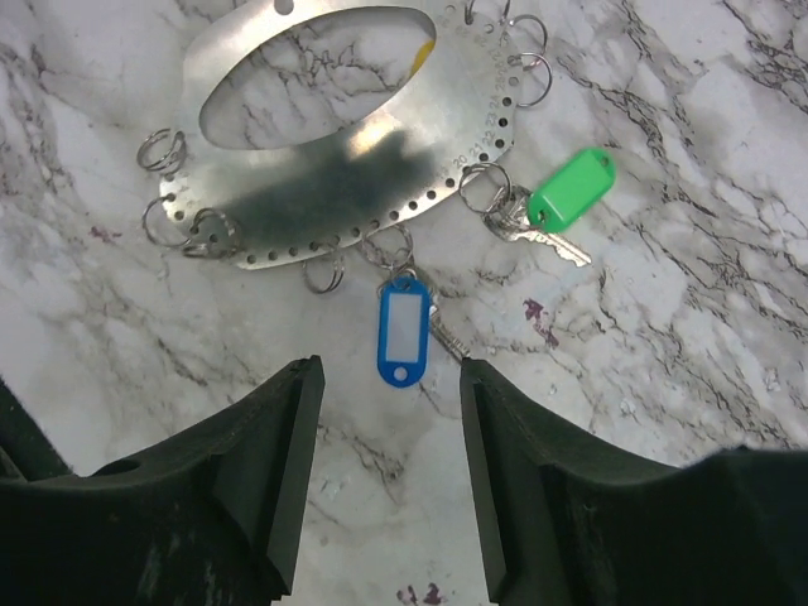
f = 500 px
Q: After a vertical flip (top swapped with bottom), which half of the image would the green key seen at (x=585, y=179) be in, left or right? Format: JSON
A: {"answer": "right"}
Q: When adding a border on one side to centre the green key seen at (x=585, y=179), which side gets the border, left or right? Format: JSON
A: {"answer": "right"}
